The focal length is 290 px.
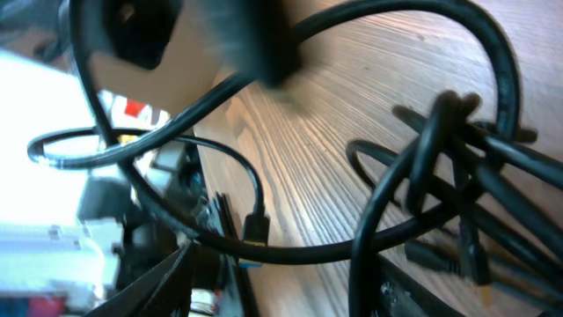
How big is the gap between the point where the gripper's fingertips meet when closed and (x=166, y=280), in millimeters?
36

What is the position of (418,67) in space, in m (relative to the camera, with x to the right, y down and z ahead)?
(0.128, -0.083, 0.260)

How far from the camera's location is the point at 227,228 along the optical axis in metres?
0.46

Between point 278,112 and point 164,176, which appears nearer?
point 278,112

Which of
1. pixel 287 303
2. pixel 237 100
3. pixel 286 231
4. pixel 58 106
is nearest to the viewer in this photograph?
pixel 287 303

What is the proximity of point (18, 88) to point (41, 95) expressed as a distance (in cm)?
12.9

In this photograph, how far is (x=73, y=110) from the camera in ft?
7.09

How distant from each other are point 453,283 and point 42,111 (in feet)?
8.88

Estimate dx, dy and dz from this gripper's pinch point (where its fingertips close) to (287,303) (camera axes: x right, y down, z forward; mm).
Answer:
(10, 129, 225)

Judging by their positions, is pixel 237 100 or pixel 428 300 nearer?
pixel 428 300

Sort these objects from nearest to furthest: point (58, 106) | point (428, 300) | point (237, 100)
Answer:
point (428, 300) → point (237, 100) → point (58, 106)

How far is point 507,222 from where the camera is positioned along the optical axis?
0.575 feet

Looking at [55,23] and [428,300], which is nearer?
[428,300]

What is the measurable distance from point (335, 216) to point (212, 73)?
0.64 m

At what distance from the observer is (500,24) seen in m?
0.21

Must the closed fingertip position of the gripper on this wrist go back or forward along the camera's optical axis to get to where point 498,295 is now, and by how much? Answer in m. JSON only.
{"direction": "forward", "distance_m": 0.075}

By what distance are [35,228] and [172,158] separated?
2.16 meters

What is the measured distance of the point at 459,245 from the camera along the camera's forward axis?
194 mm

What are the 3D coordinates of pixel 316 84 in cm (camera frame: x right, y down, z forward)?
(5.1, -10.0, 38.7)

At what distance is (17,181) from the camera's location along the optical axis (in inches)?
87.76

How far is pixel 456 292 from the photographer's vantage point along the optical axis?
189 mm

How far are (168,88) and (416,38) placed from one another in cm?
68.7

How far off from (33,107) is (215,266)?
96.55 inches

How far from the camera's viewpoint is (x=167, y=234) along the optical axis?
368 mm

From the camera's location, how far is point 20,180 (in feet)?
7.33

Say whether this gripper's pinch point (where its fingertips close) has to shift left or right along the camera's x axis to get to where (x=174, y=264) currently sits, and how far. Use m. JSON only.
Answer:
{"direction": "left", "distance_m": 0.029}

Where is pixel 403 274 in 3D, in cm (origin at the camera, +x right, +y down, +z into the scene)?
(3.3, 3.1, 7.4)
